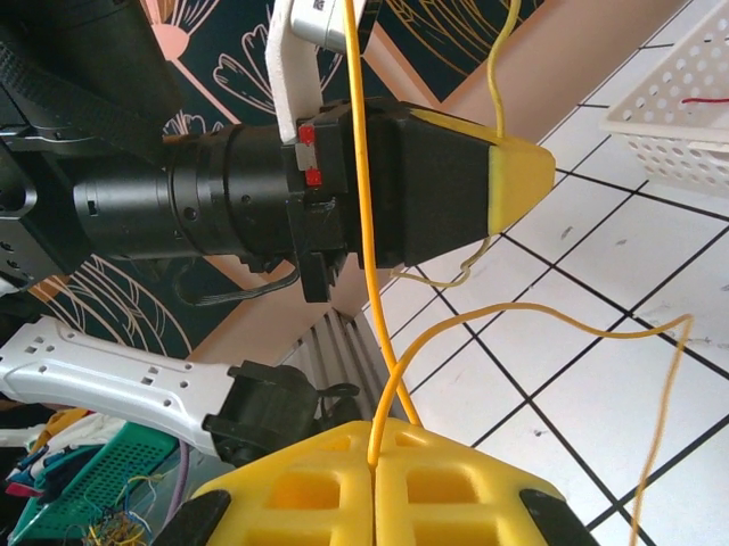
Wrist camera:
left/right shift for the white basket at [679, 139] ... Right: 217 millimetres
TCP advance needed to reach the white basket ... 254 millimetres
